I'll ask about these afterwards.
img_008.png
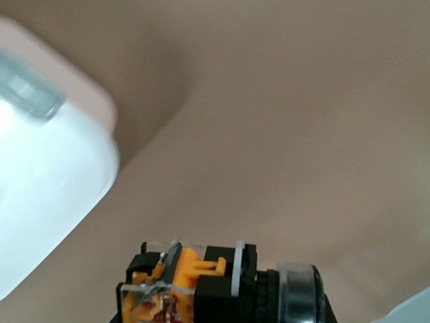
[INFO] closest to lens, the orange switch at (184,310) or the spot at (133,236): The orange switch at (184,310).
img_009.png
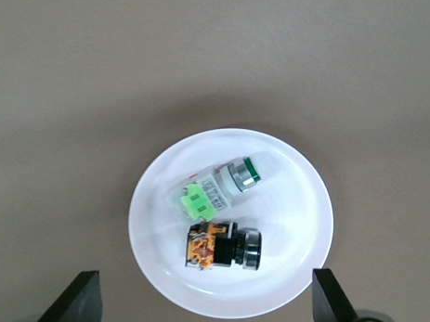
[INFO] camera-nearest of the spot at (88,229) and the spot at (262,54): The spot at (262,54).
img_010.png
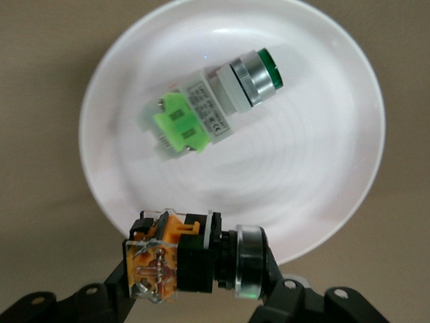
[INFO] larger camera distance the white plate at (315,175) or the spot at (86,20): The white plate at (315,175).
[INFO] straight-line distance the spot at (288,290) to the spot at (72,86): 6 inches.
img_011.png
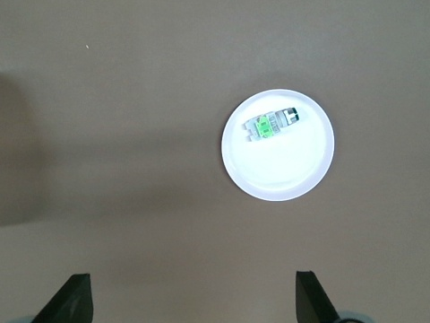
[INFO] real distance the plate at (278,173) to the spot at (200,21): 11 inches.
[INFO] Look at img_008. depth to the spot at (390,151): 22 inches.
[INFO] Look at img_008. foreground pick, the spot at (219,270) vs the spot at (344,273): The spot at (219,270).
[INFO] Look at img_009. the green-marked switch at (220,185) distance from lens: 12 inches.
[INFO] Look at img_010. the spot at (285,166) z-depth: 7 inches.
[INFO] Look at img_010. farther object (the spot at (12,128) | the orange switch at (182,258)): The spot at (12,128).
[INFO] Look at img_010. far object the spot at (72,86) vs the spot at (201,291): The spot at (72,86).
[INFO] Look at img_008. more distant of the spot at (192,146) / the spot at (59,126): The spot at (192,146).
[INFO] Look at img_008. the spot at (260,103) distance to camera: 20 inches.
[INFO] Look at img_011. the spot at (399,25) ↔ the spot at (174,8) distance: 14 inches.
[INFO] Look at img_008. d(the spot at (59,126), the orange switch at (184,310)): 11 inches.
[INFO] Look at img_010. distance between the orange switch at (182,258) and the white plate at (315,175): 5 inches.
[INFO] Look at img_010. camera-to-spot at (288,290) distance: 4 inches.
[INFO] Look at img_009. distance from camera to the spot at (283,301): 14 inches.
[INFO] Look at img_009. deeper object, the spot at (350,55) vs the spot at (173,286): The spot at (173,286).
